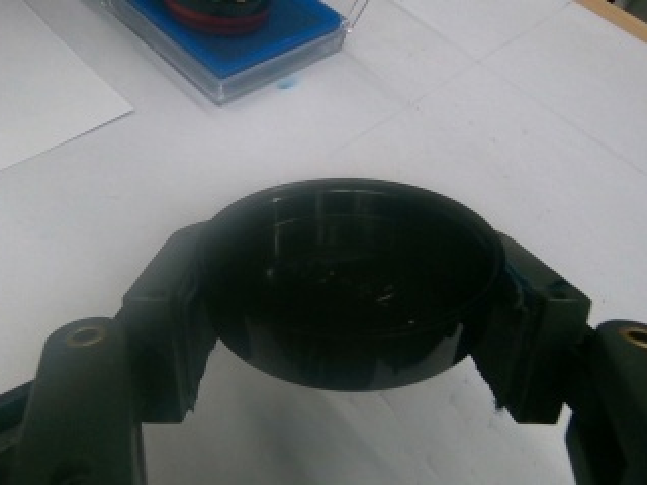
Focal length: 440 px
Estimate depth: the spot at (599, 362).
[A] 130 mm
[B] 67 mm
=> [B] 67 mm
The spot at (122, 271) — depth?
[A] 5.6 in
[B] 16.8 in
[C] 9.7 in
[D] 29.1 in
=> [A] 5.6 in
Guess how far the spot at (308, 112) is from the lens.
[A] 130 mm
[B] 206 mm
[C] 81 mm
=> [B] 206 mm
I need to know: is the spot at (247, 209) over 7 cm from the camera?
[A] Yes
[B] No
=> [A] Yes
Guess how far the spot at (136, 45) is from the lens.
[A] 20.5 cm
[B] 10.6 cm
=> [A] 20.5 cm
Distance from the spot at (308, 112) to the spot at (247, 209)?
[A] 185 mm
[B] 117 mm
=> [B] 117 mm
